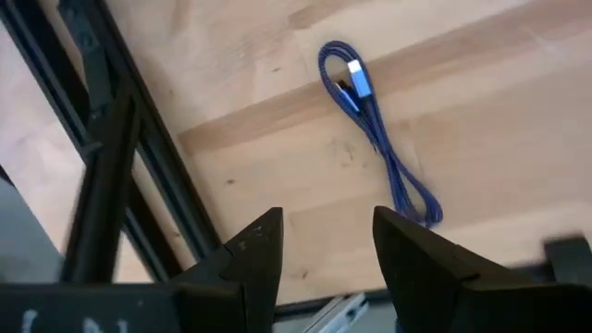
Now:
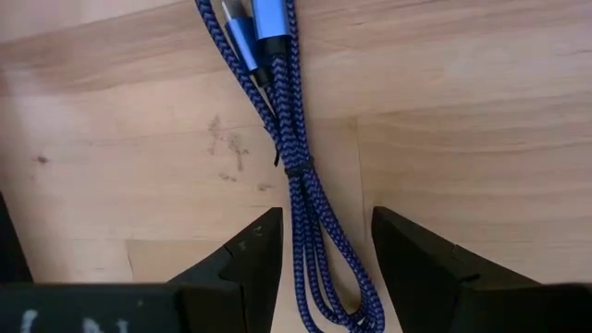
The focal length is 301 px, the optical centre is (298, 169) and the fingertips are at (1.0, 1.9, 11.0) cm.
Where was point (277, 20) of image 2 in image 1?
[366, 88]
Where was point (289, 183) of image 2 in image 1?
[382, 159]
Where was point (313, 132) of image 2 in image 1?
[388, 132]
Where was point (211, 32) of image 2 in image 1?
[333, 97]
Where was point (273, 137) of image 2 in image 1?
[370, 139]
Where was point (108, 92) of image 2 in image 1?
[270, 135]
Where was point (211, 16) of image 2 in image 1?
[332, 89]
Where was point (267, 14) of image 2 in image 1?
[361, 86]
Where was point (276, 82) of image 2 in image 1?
[369, 113]
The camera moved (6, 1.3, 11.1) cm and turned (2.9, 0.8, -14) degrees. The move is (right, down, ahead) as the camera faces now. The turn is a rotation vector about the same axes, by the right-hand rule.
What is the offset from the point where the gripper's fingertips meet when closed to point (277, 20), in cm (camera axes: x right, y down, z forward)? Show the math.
Match in image 1: (366, 88)
Lens distortion: small
Without the rotation = (366, 88) rotated by (-2.9, -0.8, 14) degrees = (376, 122)
Disparity in y = 122 - 20 = 102 px
Pixels from centre = 122 - 169 = -47 px
Depth = (focal length × move down - pixels from centre × move ahead) / disparity = (301 × 1.3 - (-47) × 11.1) / 102 = (391.3 - (-521.7)) / 102 = 913 / 102 = 9.0 cm
Right of the camera = (x - centre x) × depth / focal length = (277 - 298) × 9.0 / 301 = -0.6 cm
Down from the camera = (y - centre y) × depth / focal length = (20 - 169) × 9.0 / 301 = -4.5 cm
Offset = (right, down, depth) - fingertips = (-0.6, -4.5, 9.0) - (1.0, 1.9, 11.0) = (-1.6, -6.4, -2.0) cm
Between the fingers? no
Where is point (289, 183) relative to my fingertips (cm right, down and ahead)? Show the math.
Match in image 1: (382, 159)
Lens distortion: small
Without the rotation = (382, 159) rotated by (-2.9, -0.8, 14) degrees = (376, 194)
Disparity in x = 376 - 289 = 87 px
Pixels from centre = 376 - 298 = 78 px
Depth = (focal length × move right - pixels from centre × move ahead) / disparity = (301 × 6 - 78 × 11.1) / 87 = (1806 - 865.8) / 87 = 940.2 / 87 = 10.8 cm
Right of the camera = (x - centre x) × depth / focal length = (289 - 298) × 10.8 / 301 = -0.3 cm
Down from the camera = (y - centre y) × depth / focal length = (183 - 169) × 10.8 / 301 = 0.5 cm
Offset = (right, down, depth) - fingertips = (-0.3, 0.5, 10.8) - (1.0, 1.9, 11.0) = (-1.3, -1.4, -0.2) cm
Between the fingers? maybe
